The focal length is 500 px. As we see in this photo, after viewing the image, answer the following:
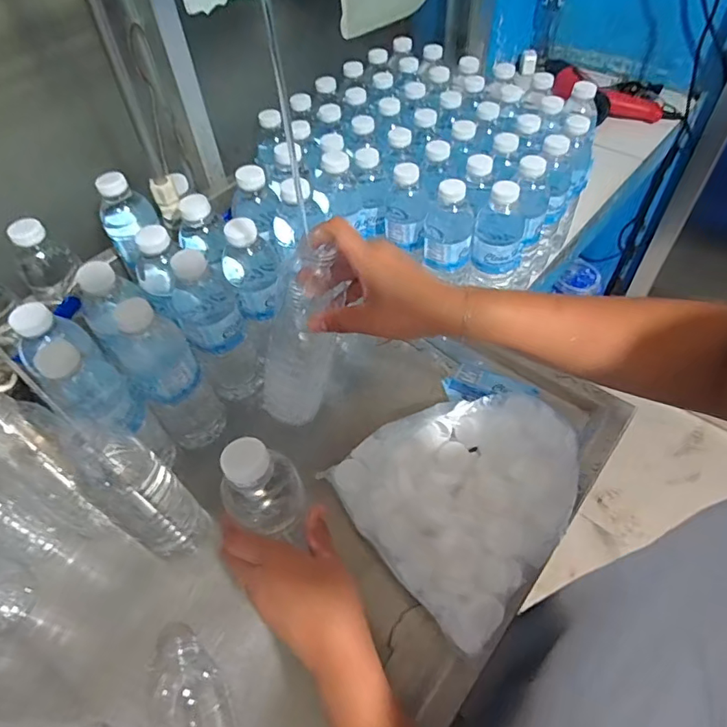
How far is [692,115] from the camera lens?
104.9 cm

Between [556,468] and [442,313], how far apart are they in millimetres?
190

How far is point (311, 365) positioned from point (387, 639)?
0.996 feet

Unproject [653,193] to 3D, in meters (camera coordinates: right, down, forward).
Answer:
(0.707, -0.415, 1.219)

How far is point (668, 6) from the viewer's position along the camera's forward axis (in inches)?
40.72

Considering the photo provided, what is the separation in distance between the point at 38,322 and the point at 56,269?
142 mm

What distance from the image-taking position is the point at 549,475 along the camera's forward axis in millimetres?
454

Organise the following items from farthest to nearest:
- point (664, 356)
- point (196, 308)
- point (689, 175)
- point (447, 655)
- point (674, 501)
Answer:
point (674, 501) → point (689, 175) → point (196, 308) → point (447, 655) → point (664, 356)

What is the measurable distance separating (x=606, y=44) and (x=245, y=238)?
108.8cm

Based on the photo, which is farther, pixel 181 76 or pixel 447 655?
pixel 181 76

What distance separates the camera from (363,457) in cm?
51.2

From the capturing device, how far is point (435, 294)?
0.392 meters

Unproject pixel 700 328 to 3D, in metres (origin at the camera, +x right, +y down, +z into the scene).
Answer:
(0.244, -0.026, 0.362)

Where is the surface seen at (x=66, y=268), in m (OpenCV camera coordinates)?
(-0.326, -0.104, 0.548)

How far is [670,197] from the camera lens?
4.095 ft

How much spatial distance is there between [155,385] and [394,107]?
1.686 ft

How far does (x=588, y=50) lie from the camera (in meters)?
1.154

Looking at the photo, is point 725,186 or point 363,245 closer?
point 363,245

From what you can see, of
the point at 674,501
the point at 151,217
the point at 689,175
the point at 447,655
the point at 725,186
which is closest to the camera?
the point at 447,655

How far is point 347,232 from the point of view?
0.389m

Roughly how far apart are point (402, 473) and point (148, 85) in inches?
22.90

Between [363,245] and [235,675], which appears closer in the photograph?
[363,245]

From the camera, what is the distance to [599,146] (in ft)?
3.169
